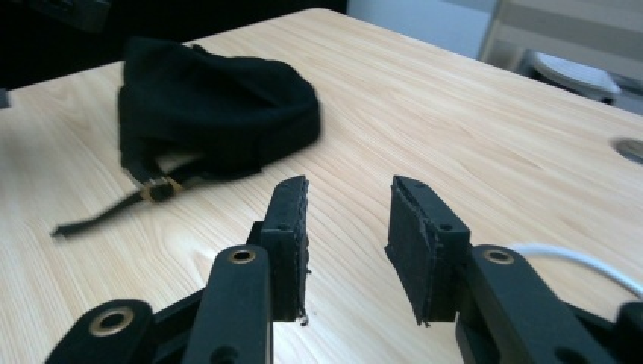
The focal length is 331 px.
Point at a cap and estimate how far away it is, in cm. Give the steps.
Pixel: (221, 105)
Opposite edges: (118, 109), (319, 109)
Apparent size = 319 - 118 = 201 px
Real size ~ 17.3 cm
Depth = focal length * real size / apparent size = 331 * 17.3 / 201 = 28.5 cm
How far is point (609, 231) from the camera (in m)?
0.255
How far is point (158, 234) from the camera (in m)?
0.242
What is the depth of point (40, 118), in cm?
34.5
